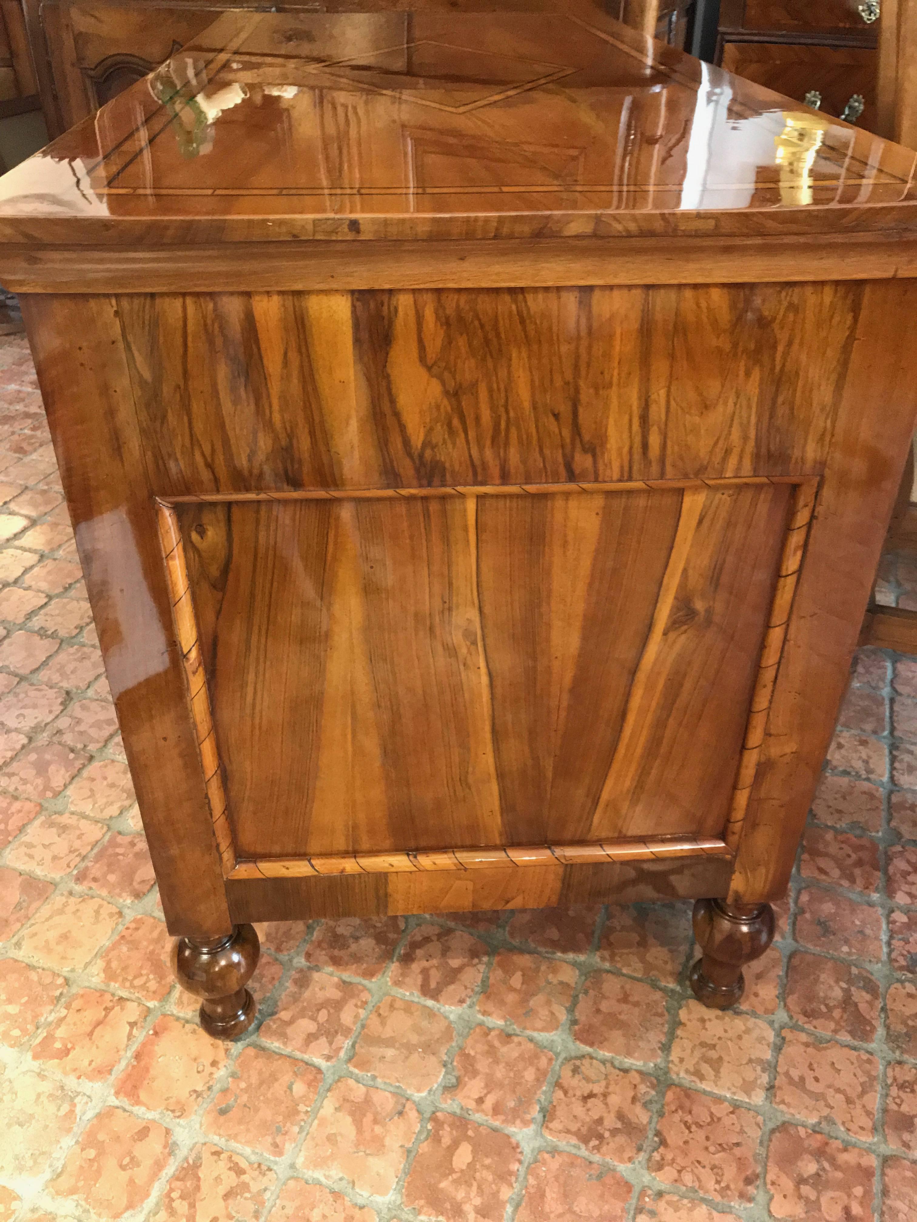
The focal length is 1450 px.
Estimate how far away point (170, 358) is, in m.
1.09
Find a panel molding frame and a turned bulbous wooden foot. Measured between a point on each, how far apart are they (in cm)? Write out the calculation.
Panel molding frame: at (487, 852), depth ≈ 141.1 cm
Turned bulbous wooden foot: at (220, 978), depth ≈ 148.2 cm
Gap across the image ≈ 30.5 cm
Depth gap = 148.2 − 141.1 = 7.1 cm
Distance = √(gap across the image² + depth gap²) = √(30.5² + 7.1²) = 31.3 cm
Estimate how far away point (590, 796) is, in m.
1.38
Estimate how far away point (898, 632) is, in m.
1.65
